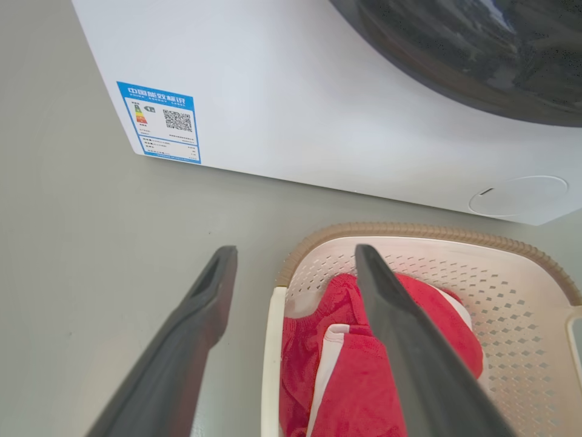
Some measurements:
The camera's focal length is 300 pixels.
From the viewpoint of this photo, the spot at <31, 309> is 322mm away.
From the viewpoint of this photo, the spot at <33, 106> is 425mm away.
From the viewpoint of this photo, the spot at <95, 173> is 398mm away.
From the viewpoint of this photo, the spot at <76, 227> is 365mm away.
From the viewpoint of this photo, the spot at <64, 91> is 442mm away.
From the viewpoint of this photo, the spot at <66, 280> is 340mm away.
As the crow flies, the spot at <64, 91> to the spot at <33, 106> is 48mm.
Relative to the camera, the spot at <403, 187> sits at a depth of 387mm.
